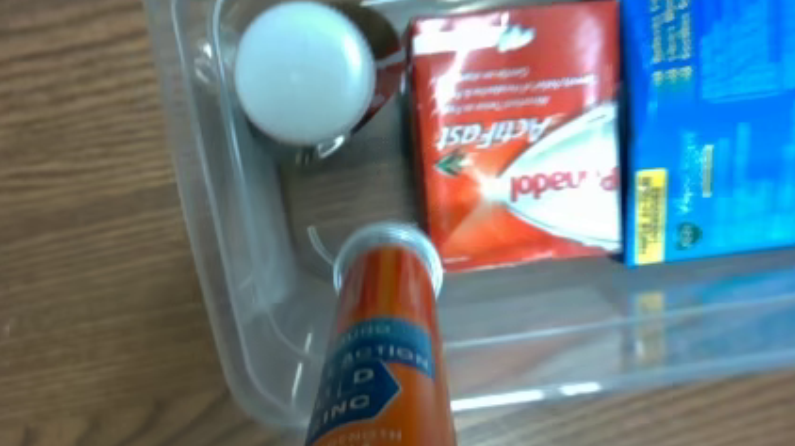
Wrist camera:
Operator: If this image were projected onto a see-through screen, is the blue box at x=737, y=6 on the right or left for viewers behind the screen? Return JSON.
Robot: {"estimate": "left"}
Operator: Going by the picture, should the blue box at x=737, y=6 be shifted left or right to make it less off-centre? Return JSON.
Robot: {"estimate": "left"}
